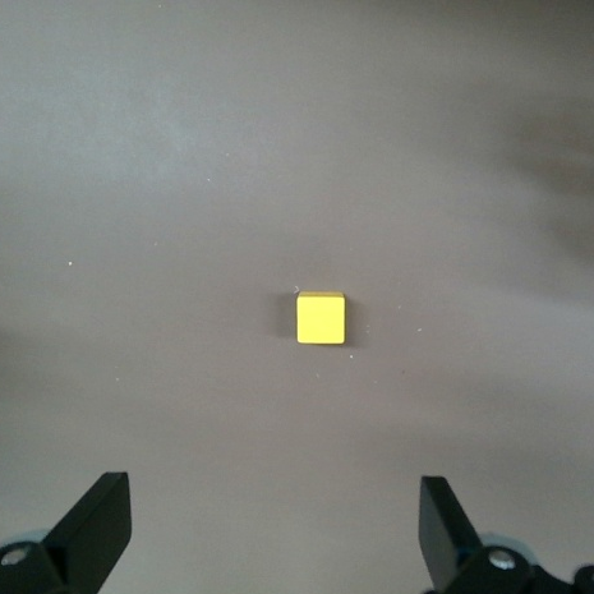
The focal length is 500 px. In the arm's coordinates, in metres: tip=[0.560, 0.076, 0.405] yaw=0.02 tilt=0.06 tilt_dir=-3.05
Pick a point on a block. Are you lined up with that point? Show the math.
Block: pixel (319, 318)
Spot straight below the gripper: (320, 324)
Offset right in the picture ≈ 0.000 m
Offset up in the picture ≈ 0.006 m
Picture right, in the arm's axes = (cos(yaw), sin(yaw)) = (cos(0.02), sin(0.02)) = (1.000, 0.020)
Picture up, in the arm's axes = (-sin(yaw), cos(yaw)) = (-0.020, 1.000)
Move = offset right × picture right + offset up × picture up = 0.000 × (1.000, 0.020) + 0.006 × (-0.020, 1.000) = (0.000, 0.006) m
Target = tip + move = (0.560, 0.076) + (0.000, 0.006) = (0.560, 0.082) m
Distance to move = √(0.000² + 0.006²) = 0.006 m
Lined up (within 0.02 m)? 0.006 < 0.02, so yes
